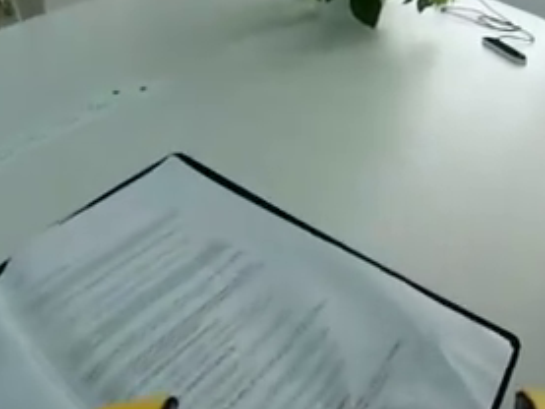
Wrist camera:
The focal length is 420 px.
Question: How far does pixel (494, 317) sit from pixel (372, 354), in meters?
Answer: around 0.10m

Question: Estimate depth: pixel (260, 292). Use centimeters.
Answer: around 25cm

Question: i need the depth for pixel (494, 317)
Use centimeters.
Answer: around 24cm

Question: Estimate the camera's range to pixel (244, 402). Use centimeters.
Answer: around 19cm

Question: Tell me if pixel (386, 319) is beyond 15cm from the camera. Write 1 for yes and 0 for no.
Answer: 1

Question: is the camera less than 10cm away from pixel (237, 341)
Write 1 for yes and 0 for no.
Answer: 0

